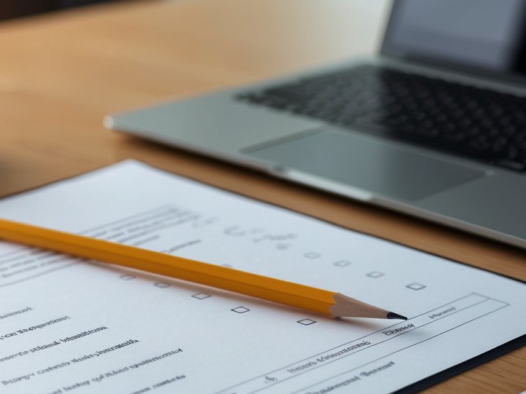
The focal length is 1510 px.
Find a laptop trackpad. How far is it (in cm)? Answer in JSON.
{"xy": [366, 165], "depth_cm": 74.1}
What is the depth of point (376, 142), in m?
0.766
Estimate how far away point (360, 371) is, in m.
0.579
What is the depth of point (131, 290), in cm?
63.9
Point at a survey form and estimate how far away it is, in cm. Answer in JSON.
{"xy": [125, 331], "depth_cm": 60.6}
